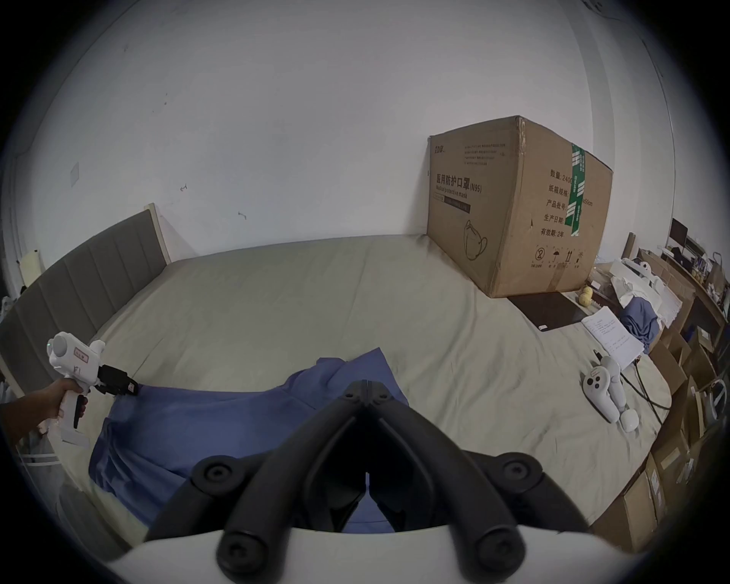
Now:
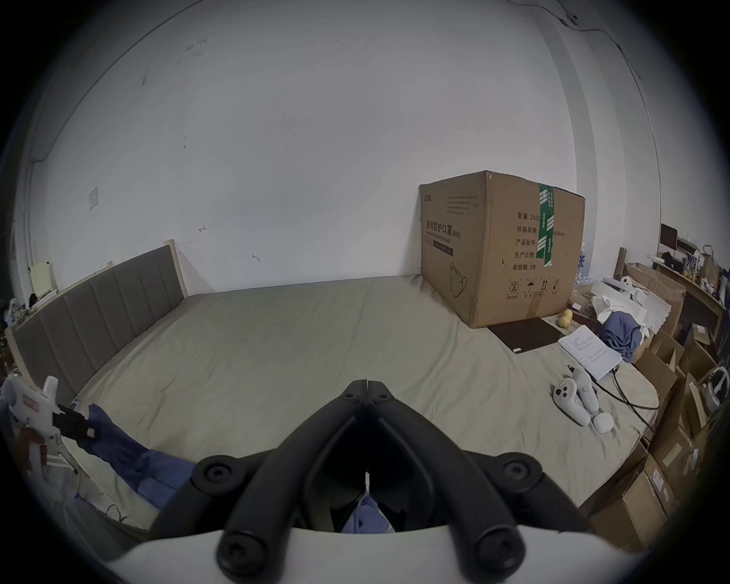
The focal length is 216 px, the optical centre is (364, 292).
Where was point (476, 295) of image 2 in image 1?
[499, 259]
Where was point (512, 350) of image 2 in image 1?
[538, 327]
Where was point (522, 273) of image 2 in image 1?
[550, 240]
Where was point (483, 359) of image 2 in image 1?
[508, 336]
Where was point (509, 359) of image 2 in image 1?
[536, 338]
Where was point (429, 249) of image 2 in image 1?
[439, 206]
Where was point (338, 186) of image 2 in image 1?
[336, 133]
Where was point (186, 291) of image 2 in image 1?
[168, 257]
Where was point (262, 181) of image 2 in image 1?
[249, 130]
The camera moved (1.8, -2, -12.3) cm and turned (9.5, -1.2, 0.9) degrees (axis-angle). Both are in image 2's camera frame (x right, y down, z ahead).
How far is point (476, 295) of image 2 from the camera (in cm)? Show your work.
Match in image 1: (499, 259)
Lens distortion: too large to triangulate
Depth by eye ~ 63.0 cm
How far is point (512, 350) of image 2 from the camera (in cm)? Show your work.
Match in image 1: (538, 327)
Lens distortion: too large to triangulate
Depth by eye ~ 52.4 cm
